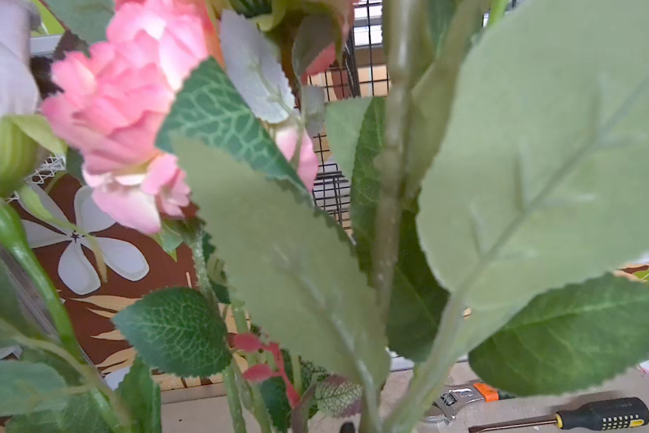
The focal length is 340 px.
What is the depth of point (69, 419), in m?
0.120
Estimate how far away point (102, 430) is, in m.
0.127
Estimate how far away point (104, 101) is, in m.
0.084
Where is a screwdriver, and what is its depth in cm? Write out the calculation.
Position in the image: (612, 414)
Opposite edges: (468, 428), (648, 410)
Apparent size = √((648 - 468)² + (428 - 410)²) = 181 px
True size ≈ 19.1 cm
Depth = focal length · true size / apparent size = 340 · 19.1 / 181 = 35.9 cm
